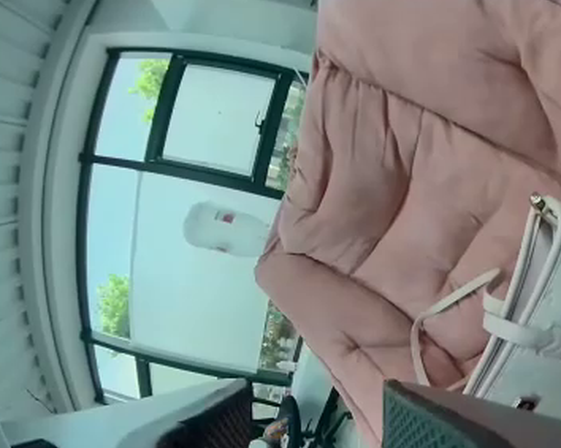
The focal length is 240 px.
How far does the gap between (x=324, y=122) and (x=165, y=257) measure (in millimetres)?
1886

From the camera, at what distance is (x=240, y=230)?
1.324 meters

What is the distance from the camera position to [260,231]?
1340 mm

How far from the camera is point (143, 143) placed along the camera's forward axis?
5.955 feet

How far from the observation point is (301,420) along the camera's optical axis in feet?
5.610

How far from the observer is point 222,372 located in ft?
6.408

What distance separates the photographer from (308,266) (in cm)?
51.4

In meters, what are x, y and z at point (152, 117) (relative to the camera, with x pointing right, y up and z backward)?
(-0.983, 0.832, -1.754)

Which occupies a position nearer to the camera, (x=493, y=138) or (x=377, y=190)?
(x=493, y=138)

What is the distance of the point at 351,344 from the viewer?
404mm

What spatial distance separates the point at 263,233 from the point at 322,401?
61.95 inches

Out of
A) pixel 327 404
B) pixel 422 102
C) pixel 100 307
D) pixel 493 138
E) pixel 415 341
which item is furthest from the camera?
pixel 100 307

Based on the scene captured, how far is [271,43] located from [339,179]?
1486 millimetres

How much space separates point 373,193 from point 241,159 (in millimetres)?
1554

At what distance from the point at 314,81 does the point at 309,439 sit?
2.230 m

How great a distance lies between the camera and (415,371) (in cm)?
32.7

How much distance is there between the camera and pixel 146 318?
1.969 meters

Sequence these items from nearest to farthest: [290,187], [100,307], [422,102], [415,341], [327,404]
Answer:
[422,102]
[415,341]
[290,187]
[327,404]
[100,307]

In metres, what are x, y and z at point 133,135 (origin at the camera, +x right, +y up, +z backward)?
(-1.176, 0.734, -1.813)

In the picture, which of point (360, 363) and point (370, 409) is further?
point (360, 363)

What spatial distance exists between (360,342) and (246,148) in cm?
167.1

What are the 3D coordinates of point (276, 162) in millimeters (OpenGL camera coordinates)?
(-33, 468, -1831)

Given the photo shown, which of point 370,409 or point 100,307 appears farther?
point 100,307
